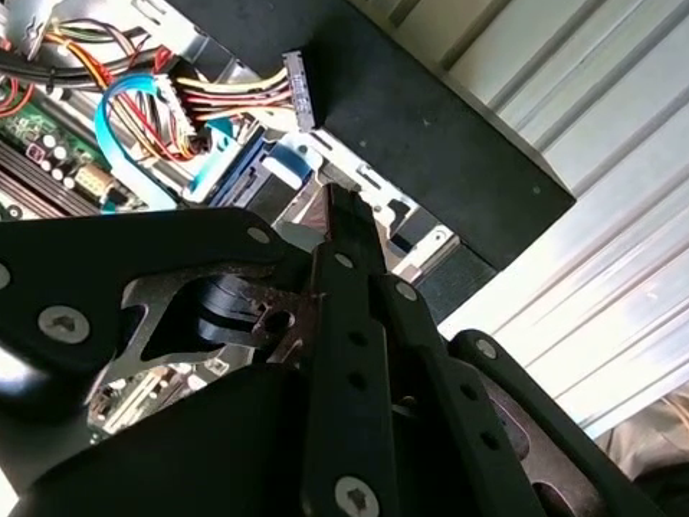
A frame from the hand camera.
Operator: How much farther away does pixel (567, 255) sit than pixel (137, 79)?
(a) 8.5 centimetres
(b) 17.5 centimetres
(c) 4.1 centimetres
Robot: (b)
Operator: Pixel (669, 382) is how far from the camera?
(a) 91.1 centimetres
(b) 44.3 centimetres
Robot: (b)
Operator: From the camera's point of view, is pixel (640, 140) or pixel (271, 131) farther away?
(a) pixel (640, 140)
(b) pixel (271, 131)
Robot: (a)
